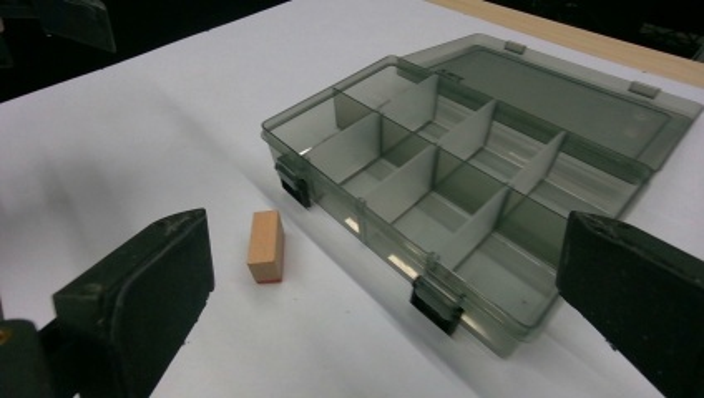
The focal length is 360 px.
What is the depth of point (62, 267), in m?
0.224
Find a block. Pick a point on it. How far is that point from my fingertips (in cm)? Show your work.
Where the fingertips would meet: pixel (379, 219), depth ≈ 11.2 cm
Block: pixel (268, 246), depth ≈ 19.5 cm
Forward = object depth - fingertip depth = 19.5 - 11.2 = 8.3 cm
Right of the fingertips ≈ -5.4 cm
Down from the fingertips ≈ 1.9 cm
Total distance = sqrt(forward^2 + right^2 + down^2) = sqrt(8.3^2 + (-5.4)^2 + 1.9^2) = 10.1 cm
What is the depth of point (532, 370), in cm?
16.9
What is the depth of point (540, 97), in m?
0.306
